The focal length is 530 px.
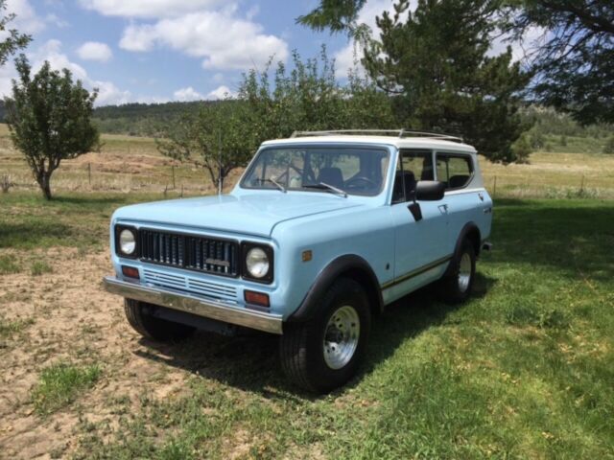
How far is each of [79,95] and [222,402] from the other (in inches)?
619

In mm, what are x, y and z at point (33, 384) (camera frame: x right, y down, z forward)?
(-2023, 1144, 3904)

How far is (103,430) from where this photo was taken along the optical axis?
10.9ft

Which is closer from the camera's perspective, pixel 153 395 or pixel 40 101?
pixel 153 395

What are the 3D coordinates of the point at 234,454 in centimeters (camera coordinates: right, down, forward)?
(-43, 132, 310)

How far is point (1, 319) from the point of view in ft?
17.0

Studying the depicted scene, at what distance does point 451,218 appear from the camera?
557 centimetres

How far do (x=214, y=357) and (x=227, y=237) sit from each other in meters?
1.44

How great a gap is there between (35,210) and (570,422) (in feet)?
45.1

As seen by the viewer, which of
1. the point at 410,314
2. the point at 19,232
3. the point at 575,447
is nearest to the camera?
the point at 575,447

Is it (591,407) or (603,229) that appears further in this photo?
(603,229)

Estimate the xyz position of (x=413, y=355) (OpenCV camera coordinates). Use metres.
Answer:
(0.92, 1.07, 4.53)

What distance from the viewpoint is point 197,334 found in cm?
505

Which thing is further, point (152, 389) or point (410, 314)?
point (410, 314)

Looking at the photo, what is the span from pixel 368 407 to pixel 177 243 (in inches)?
70.6

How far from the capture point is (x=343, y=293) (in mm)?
3789

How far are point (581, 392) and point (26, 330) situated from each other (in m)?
4.78

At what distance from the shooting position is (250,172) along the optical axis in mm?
5332

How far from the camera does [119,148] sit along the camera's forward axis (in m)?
69.7

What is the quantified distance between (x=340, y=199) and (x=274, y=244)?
132cm

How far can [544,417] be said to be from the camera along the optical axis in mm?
3521

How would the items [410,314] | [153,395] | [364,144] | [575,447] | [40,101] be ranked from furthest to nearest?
[40,101], [410,314], [364,144], [153,395], [575,447]

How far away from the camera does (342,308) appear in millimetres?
3871
